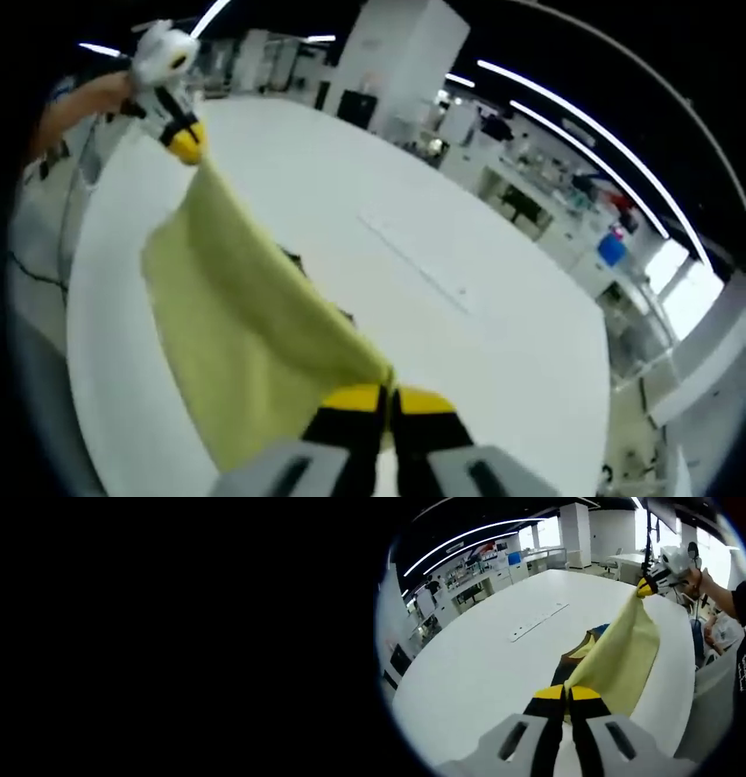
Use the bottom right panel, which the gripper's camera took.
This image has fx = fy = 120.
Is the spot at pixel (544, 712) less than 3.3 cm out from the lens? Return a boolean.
False
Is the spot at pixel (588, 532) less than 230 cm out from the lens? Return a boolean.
False
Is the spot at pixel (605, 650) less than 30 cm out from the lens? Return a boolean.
True
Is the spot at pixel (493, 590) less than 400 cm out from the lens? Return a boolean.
True
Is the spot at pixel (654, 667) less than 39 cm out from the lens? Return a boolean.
True
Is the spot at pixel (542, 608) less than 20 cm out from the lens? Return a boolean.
False
